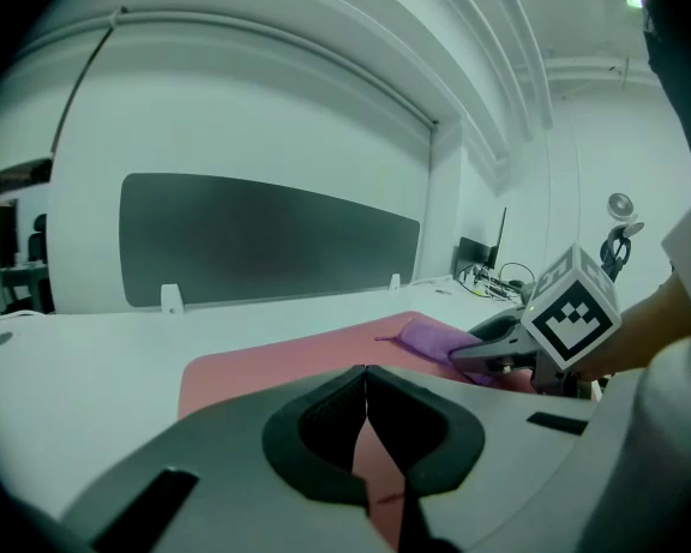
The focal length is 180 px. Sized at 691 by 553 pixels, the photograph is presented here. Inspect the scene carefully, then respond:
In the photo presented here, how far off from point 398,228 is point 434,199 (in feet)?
2.116

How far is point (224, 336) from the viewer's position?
244 mm

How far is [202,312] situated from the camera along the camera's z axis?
0.300m

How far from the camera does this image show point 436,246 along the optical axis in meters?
0.991

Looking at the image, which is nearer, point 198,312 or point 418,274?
point 198,312

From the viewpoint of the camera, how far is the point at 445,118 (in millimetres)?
824

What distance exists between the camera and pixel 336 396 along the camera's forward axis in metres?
0.074

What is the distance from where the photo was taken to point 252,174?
1.705 feet

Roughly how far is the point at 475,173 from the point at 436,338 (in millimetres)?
1396

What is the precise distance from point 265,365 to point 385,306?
313 mm

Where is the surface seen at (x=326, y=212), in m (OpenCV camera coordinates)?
(-0.044, -0.146, 0.405)

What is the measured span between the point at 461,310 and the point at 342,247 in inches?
14.63

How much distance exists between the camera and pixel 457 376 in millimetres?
190

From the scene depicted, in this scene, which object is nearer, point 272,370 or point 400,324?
point 272,370

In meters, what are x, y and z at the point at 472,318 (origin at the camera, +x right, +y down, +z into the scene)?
(0.318, 0.107, 0.387)

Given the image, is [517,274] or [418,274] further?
[517,274]

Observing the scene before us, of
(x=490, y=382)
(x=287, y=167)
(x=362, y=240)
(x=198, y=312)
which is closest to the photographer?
(x=490, y=382)

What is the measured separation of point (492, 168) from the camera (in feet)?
4.005

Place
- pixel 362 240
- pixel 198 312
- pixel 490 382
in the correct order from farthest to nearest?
1. pixel 362 240
2. pixel 198 312
3. pixel 490 382

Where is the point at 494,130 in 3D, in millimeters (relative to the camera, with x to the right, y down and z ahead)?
(1178, -1211, 940)

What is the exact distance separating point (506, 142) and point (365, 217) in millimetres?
1942

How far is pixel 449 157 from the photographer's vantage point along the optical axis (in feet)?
2.865

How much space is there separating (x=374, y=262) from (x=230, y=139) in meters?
0.605
